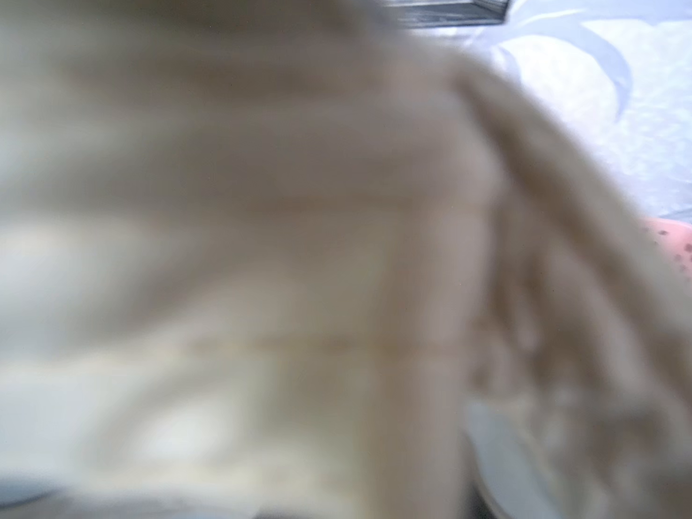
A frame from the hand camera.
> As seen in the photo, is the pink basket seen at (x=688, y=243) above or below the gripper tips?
above
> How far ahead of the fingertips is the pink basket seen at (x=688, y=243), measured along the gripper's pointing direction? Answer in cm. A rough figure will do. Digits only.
24
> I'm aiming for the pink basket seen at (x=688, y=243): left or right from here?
right
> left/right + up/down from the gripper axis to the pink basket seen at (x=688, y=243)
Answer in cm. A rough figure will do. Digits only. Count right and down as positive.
[33, 7]
